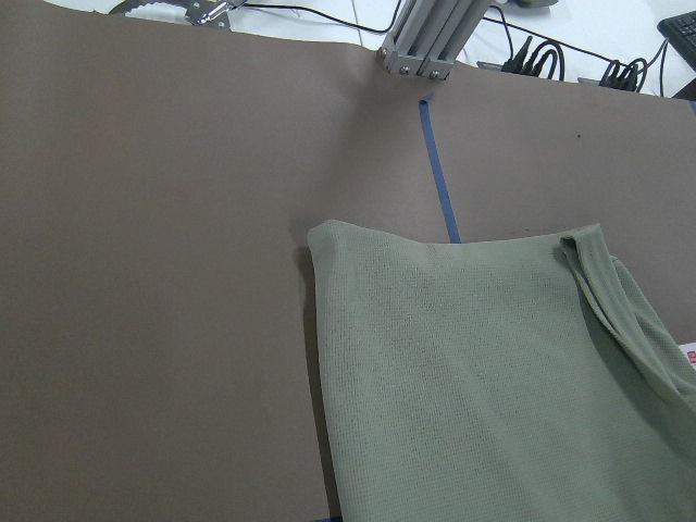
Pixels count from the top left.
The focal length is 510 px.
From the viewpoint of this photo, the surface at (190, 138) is 38.8 cm away.
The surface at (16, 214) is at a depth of 32.3 cm.
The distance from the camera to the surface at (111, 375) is 30.1 cm.
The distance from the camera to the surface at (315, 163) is 41.6 cm.
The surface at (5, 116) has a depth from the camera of 34.8 cm.
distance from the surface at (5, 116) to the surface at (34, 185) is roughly 5.9 cm
